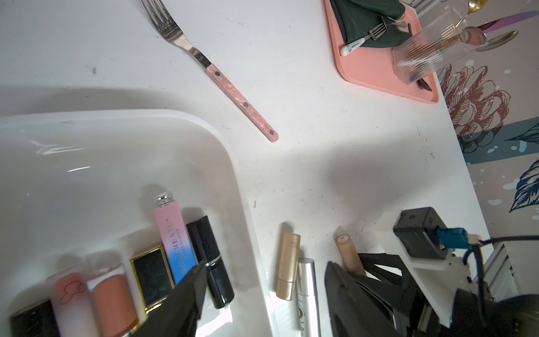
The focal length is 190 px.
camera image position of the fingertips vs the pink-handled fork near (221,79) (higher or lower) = lower
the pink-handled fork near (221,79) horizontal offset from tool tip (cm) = 5.3 left
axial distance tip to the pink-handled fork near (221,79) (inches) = 7.1
